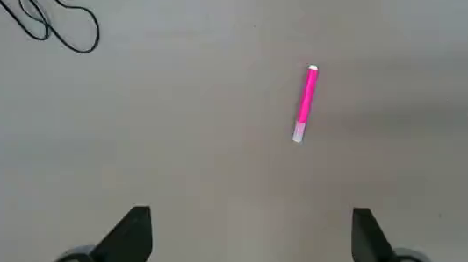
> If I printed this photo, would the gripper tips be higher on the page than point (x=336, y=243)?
Yes.
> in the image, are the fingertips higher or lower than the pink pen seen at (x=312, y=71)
Lower.
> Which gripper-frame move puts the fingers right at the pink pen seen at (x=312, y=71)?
6.7 cm to the right, 5.1 cm up, 41.1 cm forward.
